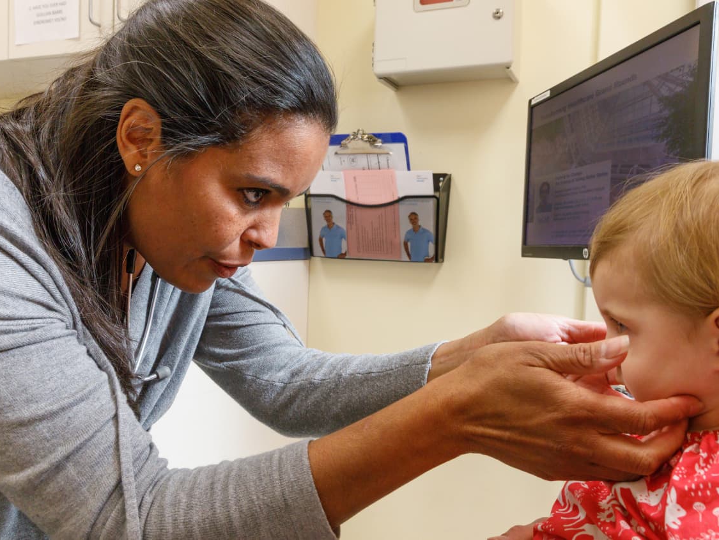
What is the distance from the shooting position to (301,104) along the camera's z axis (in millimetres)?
753

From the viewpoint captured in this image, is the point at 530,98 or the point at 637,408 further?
the point at 530,98

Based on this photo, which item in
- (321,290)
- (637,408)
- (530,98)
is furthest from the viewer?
(321,290)

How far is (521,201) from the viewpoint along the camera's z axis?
62.0 inches

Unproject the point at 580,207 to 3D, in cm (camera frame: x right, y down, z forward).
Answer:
(44, -12, 117)

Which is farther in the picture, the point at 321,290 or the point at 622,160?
the point at 321,290

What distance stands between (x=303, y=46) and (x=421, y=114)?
3.10ft

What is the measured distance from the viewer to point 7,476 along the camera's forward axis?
0.59 meters

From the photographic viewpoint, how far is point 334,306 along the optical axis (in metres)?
1.84

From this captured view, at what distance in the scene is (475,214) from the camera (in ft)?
5.33

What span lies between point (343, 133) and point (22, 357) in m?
1.29

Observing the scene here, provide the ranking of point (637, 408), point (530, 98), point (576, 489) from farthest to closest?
point (530, 98), point (576, 489), point (637, 408)

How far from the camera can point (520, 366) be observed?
0.60 metres

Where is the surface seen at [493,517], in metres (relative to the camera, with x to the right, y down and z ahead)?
(0.37, 0.67, 1.62)

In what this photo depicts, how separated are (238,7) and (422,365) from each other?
57 cm

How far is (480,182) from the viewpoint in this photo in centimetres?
162

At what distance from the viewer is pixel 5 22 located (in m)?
1.55

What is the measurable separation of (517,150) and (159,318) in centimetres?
102

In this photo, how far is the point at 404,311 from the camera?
1.73 metres

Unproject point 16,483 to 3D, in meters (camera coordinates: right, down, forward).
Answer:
(-0.33, 0.21, 0.59)

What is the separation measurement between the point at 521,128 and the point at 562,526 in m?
1.12

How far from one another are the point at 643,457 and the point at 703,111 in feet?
1.53

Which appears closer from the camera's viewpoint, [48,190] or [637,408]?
[637,408]
